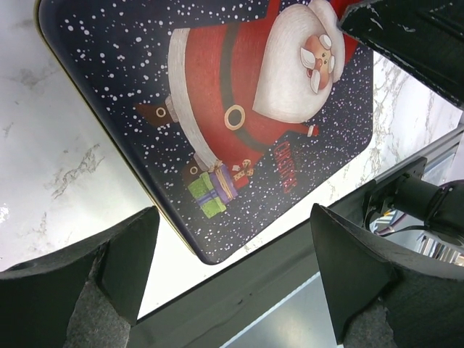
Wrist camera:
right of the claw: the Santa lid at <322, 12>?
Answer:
yep
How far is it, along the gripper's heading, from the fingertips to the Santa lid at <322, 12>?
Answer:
That'd be 81 millimeters.
